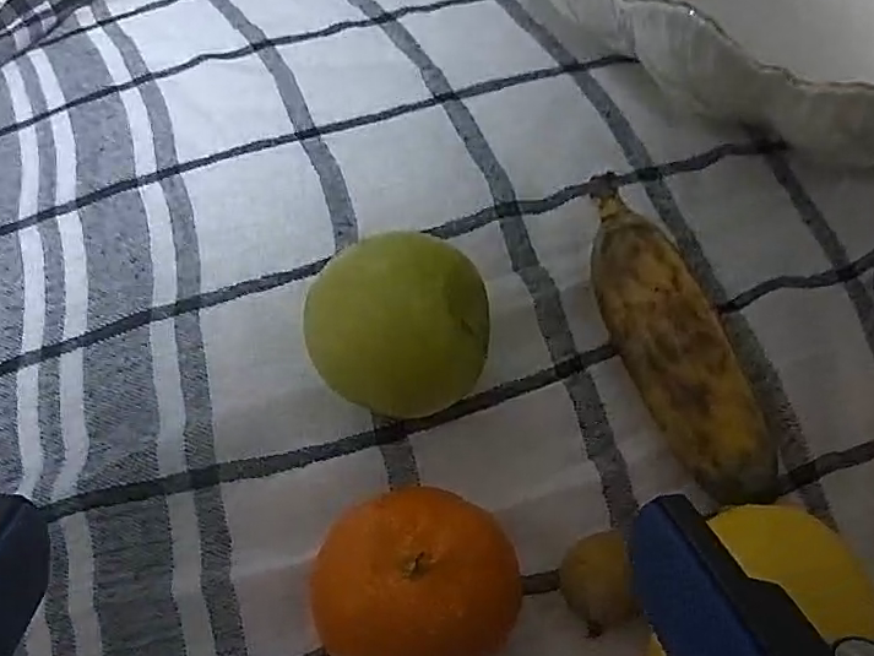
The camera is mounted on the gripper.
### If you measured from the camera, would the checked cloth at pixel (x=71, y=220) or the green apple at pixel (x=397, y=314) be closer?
the green apple

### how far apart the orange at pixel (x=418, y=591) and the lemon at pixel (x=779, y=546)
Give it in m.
about 0.076m

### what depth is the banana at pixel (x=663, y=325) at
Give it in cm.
about 18.6cm

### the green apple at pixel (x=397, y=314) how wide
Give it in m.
about 0.047m

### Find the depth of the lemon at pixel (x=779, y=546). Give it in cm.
about 13.0cm

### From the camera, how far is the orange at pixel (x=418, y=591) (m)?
about 0.145m

